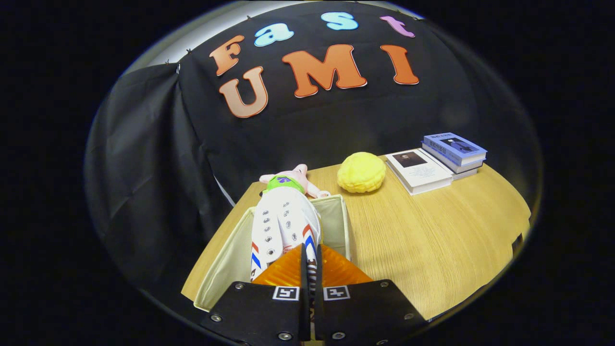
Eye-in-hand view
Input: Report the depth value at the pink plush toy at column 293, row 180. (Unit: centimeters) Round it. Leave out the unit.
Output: 51
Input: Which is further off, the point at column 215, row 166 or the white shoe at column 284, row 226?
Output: point at column 215, row 166
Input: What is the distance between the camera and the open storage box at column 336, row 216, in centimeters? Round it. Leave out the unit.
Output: 26
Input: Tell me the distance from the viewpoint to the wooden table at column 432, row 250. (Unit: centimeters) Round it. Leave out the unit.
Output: 22
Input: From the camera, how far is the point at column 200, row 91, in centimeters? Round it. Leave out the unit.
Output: 62
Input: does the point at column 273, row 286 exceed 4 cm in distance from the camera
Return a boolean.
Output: True
